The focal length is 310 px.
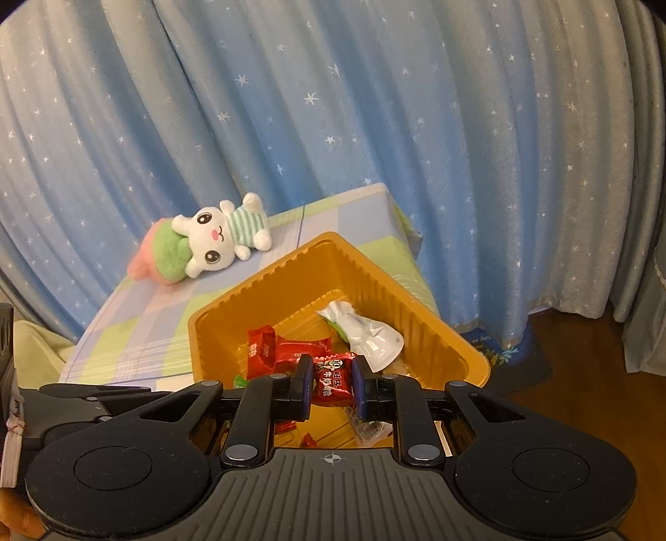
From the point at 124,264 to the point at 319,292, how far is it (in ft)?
2.728

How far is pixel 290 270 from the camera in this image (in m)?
0.381

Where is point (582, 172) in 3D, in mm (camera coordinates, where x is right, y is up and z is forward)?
(751, 346, 661)

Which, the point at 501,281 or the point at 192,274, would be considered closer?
the point at 192,274

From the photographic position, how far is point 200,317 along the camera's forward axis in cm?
35.7

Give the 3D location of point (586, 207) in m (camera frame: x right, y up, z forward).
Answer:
(0.803, 0.253, 0.713)

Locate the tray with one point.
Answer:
[266, 274]

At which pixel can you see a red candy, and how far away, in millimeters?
(333, 381), 124 millimeters

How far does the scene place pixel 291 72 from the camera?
1.756ft

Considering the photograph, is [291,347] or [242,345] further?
[242,345]

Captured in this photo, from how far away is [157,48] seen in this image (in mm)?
447

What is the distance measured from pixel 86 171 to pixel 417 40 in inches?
36.83

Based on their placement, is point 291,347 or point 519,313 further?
point 519,313

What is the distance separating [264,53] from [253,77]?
70mm

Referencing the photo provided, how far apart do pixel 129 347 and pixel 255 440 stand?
22.87 inches

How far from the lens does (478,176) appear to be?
27.12 inches

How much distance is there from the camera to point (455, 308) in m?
1.019

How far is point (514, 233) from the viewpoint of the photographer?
69.2cm

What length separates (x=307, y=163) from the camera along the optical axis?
703 mm
